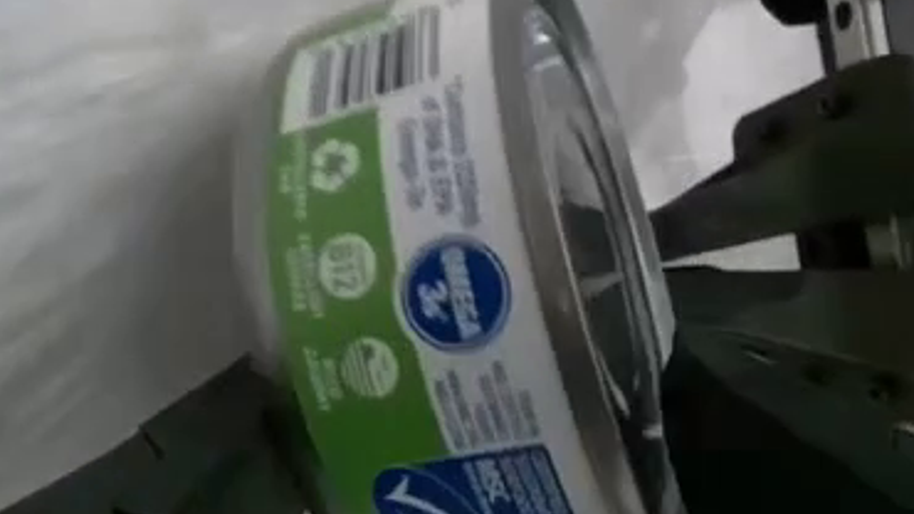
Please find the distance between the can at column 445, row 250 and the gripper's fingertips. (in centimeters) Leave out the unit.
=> 3.7
